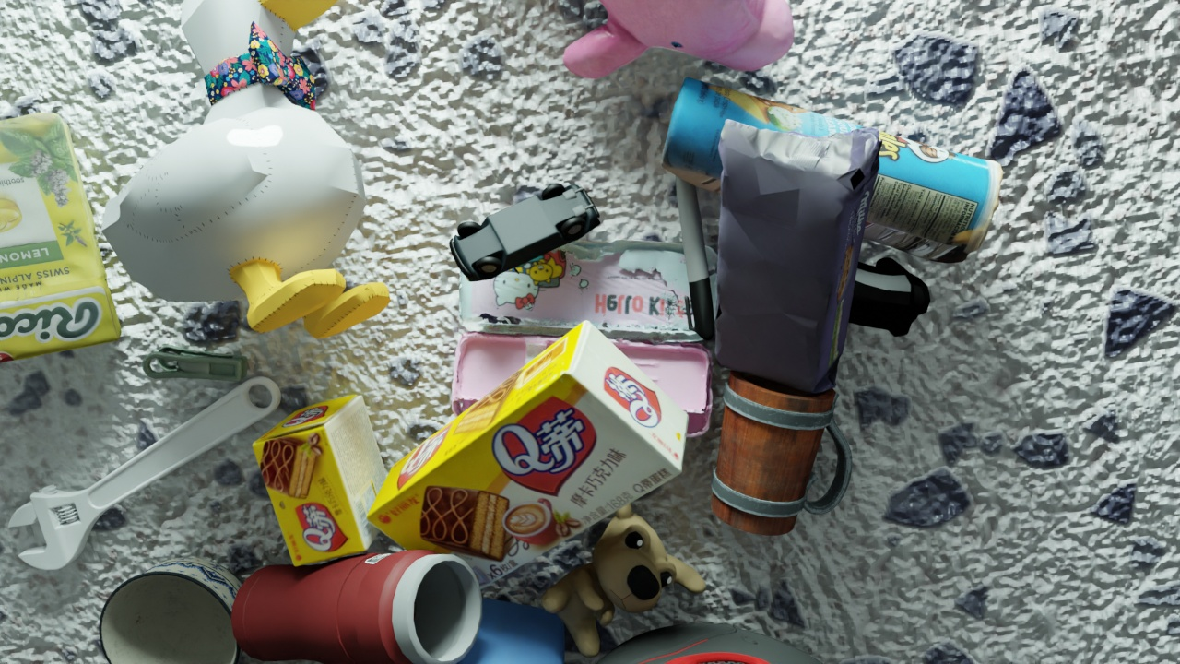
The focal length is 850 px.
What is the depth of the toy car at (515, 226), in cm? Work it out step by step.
Edge pixels: (455, 261), (593, 201)
True size: about 11.2 cm
Apparent size = sqrt((593 - 455)^2 + (261 - 201)^2) = 150 px
Distance from the camera = focal length * true size / apparent size = 850 * 11.2 / 150 = 63.5 cm
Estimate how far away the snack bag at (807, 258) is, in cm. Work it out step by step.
Edge pixels: (800, 133), (785, 387)
True size: about 17.2 cm
Apparent size = sqrt((800 - 785)^2 + (387 - 133)^2) = 254 px
Distance from the camera = focal length * true size / apparent size = 850 * 17.2 / 254 = 57.6 cm
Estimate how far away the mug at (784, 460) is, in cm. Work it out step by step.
Edge pixels: (770, 384), (770, 535)
True size: about 11.7 cm
Apparent size = 535 - 384 = 151 px
Distance from the camera = focal length * true size / apparent size = 850 * 11.7 / 151 = 65.9 cm
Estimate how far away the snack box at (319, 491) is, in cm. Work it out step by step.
Edge pixels: (306, 406), (355, 555)
True size: about 12.3 cm
Apparent size = sqrt((355 - 306)^2 + (555 - 406)^2) = 157 px
Distance from the camera = focal length * true size / apparent size = 850 * 12.3 / 157 = 66.6 cm
